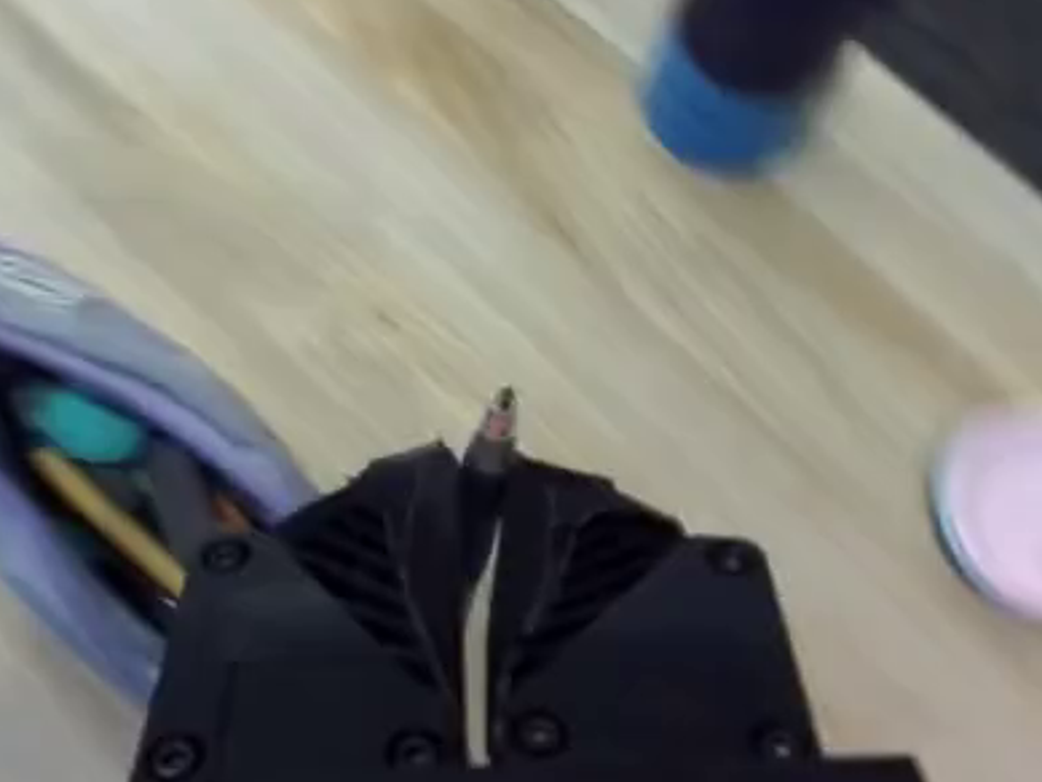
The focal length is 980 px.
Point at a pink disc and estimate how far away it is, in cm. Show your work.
Pixel: (1040, 510)
Endpoints: (1039, 411), (1039, 617)
Size in the image = 617 - 411 = 206 px
True size ~ 8.5 cm
Depth = focal length * true size / size in the image = 980 * 8.5 / 206 = 40.4 cm
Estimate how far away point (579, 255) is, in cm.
42.8
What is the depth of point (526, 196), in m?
0.434
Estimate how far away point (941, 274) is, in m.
0.439
